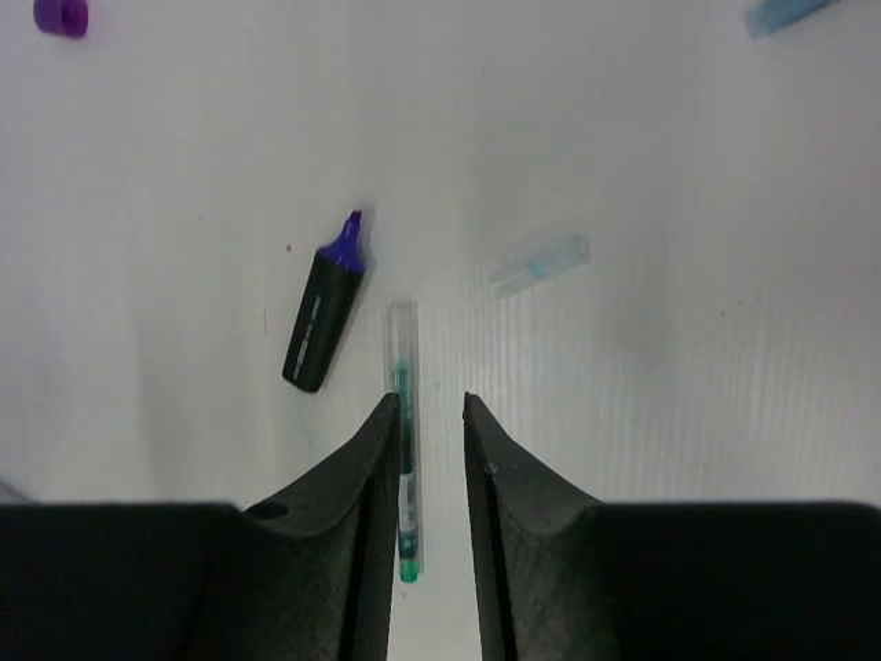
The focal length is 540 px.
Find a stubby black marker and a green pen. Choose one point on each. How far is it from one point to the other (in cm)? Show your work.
Stubby black marker: at (337, 267), depth ≈ 26.0 cm
Green pen: at (402, 331), depth ≈ 26.7 cm
Difference in the image plane ≈ 4.3 cm
Depth difference = 26.7 - 26.0 = 0.7 cm
Total distance = √(difference in the image plane² + depth difference²) = √(4.3² + 0.7²) = 4.4 cm
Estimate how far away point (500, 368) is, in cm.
24.7
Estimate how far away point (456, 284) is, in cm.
25.2
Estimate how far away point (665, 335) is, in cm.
21.6
